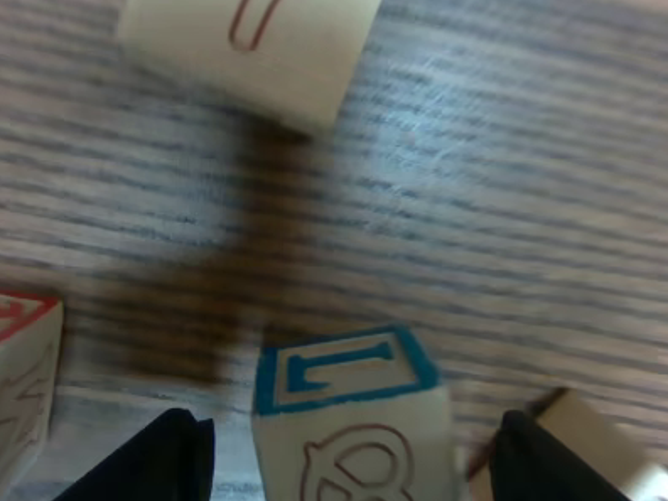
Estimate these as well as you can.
<question>How far must I translate sideways so my jaws align with the pale wooden cube located at [351, 417]?</question>
<answer>0.3 cm to the right</answer>
<question>For this image, determine the depth of the pale wooden cube located at [351, 417].
[1] 8.0 cm
[2] 4.3 cm
[3] 2.3 cm
[4] 14.8 cm</question>
<answer>1</answer>
